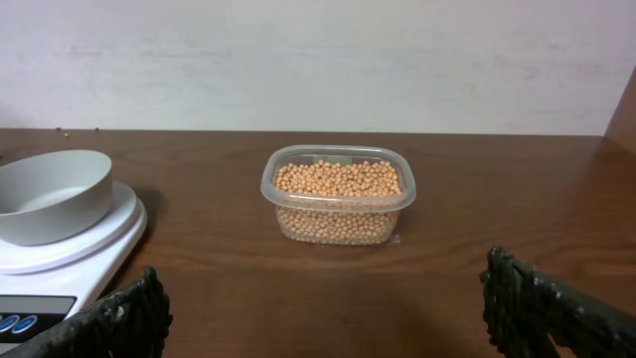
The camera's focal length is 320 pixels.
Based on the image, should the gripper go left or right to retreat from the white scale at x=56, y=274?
right
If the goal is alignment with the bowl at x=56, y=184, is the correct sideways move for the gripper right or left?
left
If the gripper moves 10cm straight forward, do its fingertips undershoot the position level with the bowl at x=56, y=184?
yes
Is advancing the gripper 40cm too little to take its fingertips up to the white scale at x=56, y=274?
no
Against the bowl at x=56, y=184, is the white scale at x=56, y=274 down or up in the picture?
down
